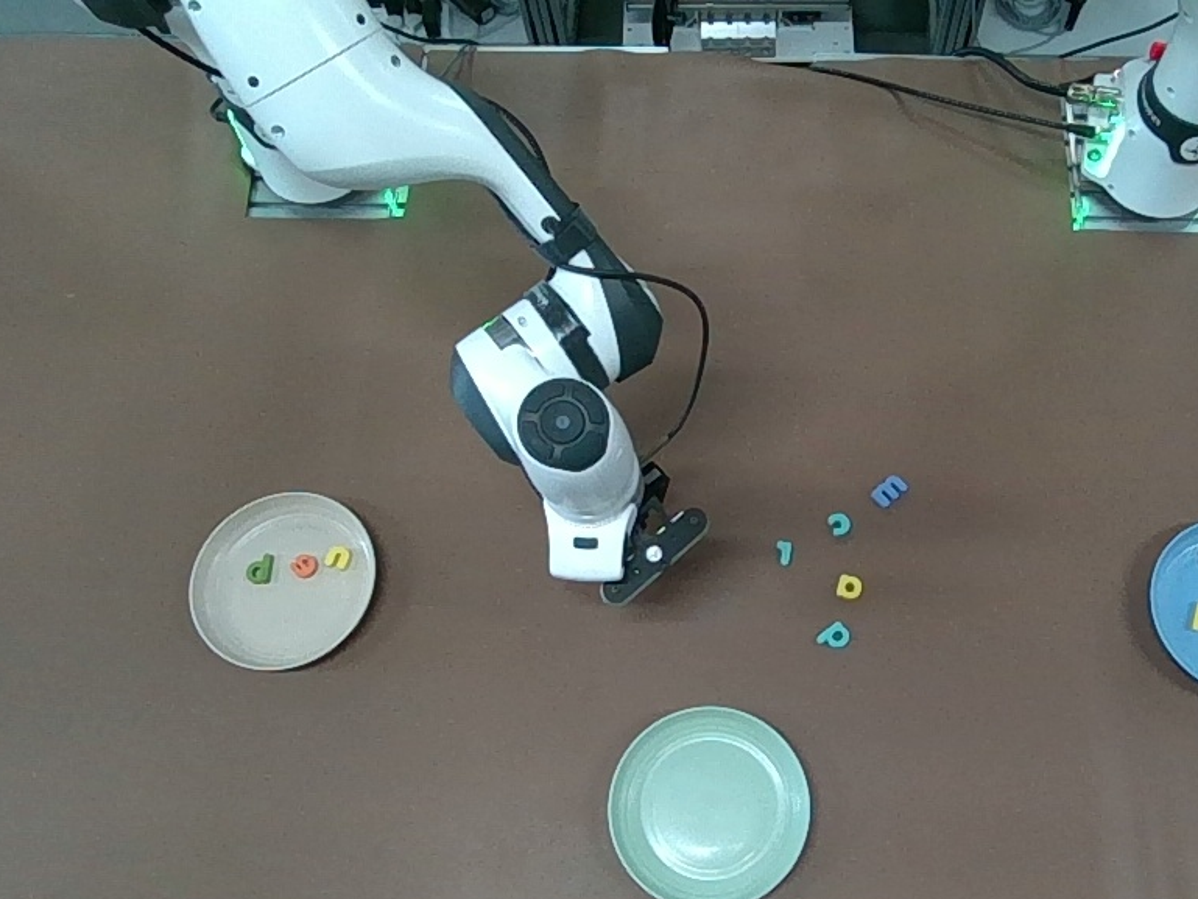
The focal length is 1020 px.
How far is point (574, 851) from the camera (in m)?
1.016
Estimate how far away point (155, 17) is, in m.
0.681
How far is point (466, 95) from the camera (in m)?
0.724
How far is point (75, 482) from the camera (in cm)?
114.6
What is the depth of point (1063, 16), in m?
2.242
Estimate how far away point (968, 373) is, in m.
1.193
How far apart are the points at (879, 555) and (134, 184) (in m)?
1.039
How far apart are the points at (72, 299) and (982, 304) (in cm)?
109.8
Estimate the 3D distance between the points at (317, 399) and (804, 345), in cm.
57.4
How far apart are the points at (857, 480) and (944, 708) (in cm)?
27.2
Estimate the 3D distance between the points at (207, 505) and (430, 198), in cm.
46.3
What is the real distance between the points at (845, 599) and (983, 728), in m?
0.198
